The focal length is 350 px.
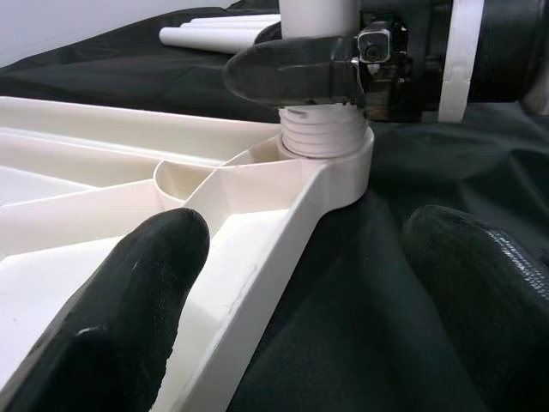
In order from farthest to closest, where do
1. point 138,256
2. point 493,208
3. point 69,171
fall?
point 69,171, point 493,208, point 138,256

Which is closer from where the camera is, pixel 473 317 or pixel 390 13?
pixel 473 317

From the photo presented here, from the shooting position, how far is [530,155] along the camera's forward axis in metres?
0.22

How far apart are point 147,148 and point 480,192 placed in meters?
0.23

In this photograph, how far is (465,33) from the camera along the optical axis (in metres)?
0.13

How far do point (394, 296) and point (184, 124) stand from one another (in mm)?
182

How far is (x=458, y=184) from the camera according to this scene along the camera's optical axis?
199 mm

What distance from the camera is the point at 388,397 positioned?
0.12 m

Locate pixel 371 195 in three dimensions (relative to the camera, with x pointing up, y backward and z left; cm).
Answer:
(0.4, -20.7, -5.5)

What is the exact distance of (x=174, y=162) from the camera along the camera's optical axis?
0.672ft

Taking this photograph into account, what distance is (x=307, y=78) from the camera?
0.15 m

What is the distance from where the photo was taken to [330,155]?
189 millimetres

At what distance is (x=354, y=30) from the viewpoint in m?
0.15

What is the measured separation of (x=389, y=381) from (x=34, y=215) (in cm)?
19.9

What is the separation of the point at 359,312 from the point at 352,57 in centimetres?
10.6

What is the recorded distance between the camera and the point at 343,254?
173 millimetres

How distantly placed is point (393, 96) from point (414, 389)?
11.8cm

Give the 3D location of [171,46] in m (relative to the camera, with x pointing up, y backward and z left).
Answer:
(0.232, -0.516, 0.164)

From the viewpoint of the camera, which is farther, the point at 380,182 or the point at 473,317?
the point at 380,182

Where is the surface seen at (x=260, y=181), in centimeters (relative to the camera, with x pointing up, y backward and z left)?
(1.1, -19.9, 1.1)

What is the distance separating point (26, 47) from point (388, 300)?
56.9 centimetres

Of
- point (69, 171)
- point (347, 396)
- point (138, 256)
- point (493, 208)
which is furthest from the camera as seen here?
point (69, 171)

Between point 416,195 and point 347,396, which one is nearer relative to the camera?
point 347,396
